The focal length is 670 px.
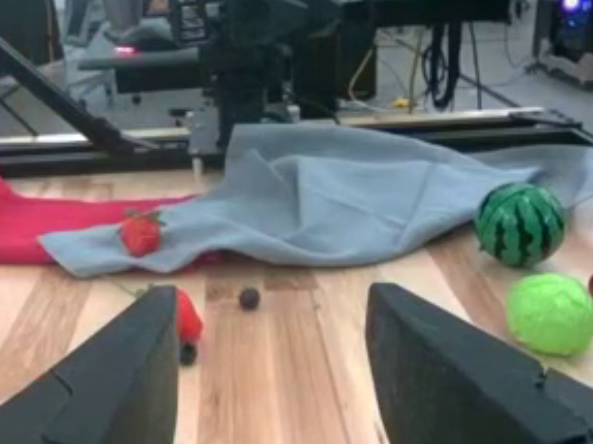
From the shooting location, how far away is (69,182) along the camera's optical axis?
28.28 inches

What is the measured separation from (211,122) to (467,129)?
30.5 centimetres

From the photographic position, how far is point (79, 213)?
24.23 inches

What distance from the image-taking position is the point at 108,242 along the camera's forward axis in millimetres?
544

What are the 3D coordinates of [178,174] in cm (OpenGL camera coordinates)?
(-13.1, 5.2, -72.9)

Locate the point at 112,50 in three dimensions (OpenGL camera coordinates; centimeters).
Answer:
(-32.0, 29.8, -112.7)

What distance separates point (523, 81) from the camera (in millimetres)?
5000

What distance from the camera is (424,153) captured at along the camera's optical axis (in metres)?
0.687

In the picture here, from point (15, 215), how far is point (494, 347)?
59.5 cm

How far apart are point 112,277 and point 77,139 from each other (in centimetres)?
36.7

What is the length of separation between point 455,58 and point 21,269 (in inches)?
47.26

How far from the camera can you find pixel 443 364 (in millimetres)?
81

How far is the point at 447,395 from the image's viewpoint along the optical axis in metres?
0.081

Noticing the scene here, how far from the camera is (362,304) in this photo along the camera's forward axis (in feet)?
1.565

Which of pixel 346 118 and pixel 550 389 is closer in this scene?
pixel 550 389

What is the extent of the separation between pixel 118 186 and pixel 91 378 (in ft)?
2.146

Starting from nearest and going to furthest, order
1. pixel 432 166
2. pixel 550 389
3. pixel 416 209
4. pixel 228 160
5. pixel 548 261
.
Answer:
pixel 550 389, pixel 548 261, pixel 416 209, pixel 432 166, pixel 228 160

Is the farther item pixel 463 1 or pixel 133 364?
pixel 463 1

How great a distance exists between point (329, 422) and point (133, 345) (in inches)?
11.81

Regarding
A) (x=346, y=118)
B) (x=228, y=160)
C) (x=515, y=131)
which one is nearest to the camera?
(x=228, y=160)

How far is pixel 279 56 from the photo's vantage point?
0.724 meters

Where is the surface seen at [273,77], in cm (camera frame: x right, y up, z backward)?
(-2.7, 15.9, -73.8)
